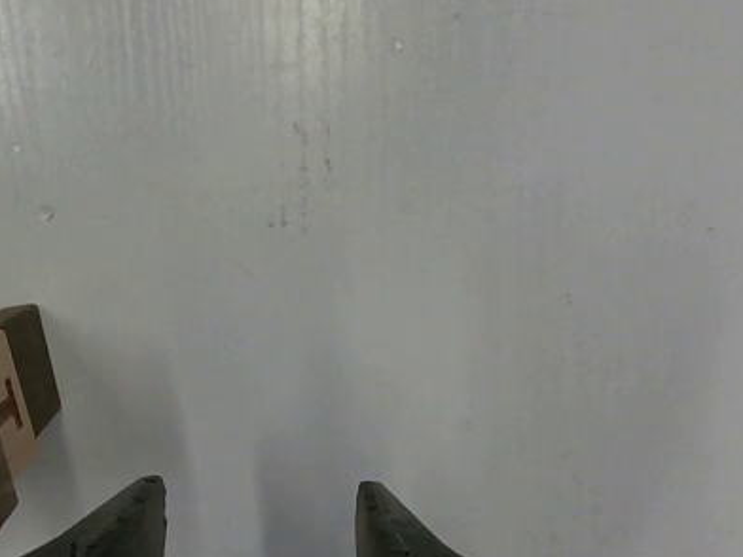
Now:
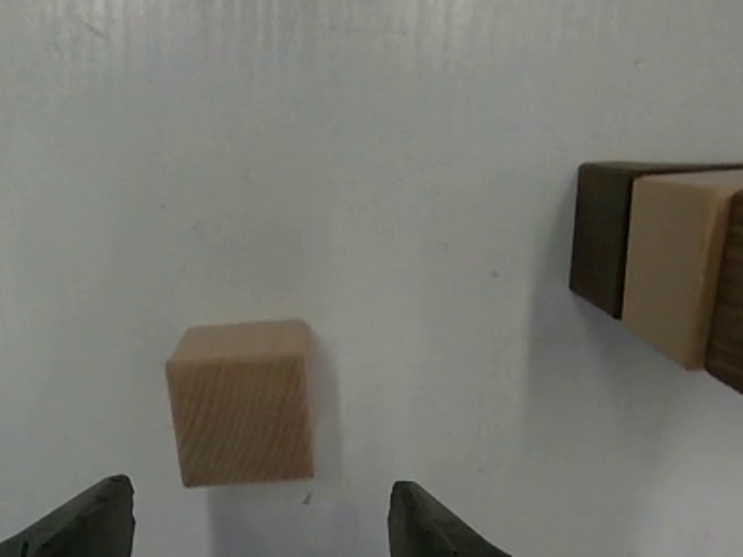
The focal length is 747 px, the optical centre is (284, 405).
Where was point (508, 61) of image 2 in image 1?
out of view
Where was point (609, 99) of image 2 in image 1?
out of view
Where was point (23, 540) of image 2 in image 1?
on the gripper
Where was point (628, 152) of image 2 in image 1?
out of view
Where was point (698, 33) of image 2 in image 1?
out of view
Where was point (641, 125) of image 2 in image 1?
out of view
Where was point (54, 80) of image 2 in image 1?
out of view
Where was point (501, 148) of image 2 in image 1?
out of view
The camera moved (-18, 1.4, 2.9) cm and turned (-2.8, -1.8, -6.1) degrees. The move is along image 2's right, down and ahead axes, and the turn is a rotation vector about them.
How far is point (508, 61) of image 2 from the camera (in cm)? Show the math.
In image 1: out of view, so can't triangulate
Depth ~ 16.1 cm
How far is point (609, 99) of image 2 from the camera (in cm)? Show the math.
In image 1: out of view, so can't triangulate
Depth ~ 16.3 cm
